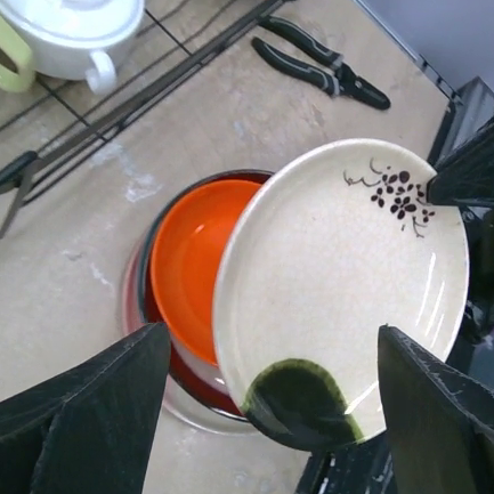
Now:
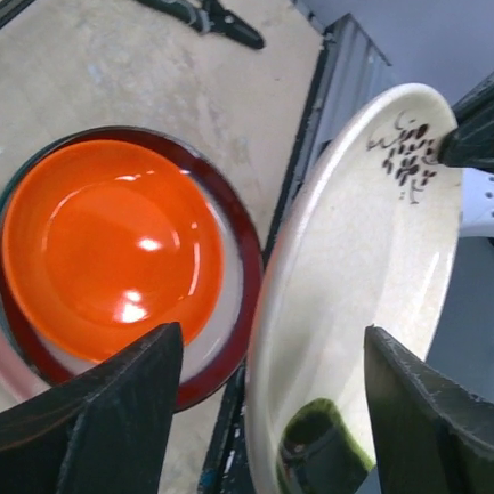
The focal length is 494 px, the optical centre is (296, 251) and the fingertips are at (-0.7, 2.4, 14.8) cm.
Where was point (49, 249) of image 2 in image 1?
[185, 265]
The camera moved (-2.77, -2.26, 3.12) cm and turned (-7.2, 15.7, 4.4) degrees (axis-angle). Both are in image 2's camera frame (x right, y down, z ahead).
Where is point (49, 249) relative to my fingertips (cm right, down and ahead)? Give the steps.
In image 1: (185, 265)
Lens distortion: small
Corrected for the turn = (185, 265) rotated by (7.2, -15.7, -4.4) degrees = (28, 216)
Parallax in y = 216 − 249 = -33 px
Pixels from centre = 216 − 251 = -35 px
Depth = (focal length × move down − pixels from centre × move ahead) ÷ parallax = (494 × (-2.26) − (-35) × 3.12) ÷ (-33) = (-1116.44 − (-109.2)) ÷ (-33) = -1007.24 ÷ (-33) = 30.5 cm
Right of the camera = (x − centre x) × depth ÷ focal length = (49 − 296) × 30.5 ÷ 494 = -15.2 cm
Down from the camera = (y − centre y) × depth ÷ focal length = (249 − 251) × 30.5 ÷ 494 = -0.1 cm
From the fingertips = (right, down, depth) − fingertips = (-15.2, -0.1, 30.5) − (-0.7, 2.4, 14.8) = (-14.5, -2.5, 15.7) cm
Between the fingers? no
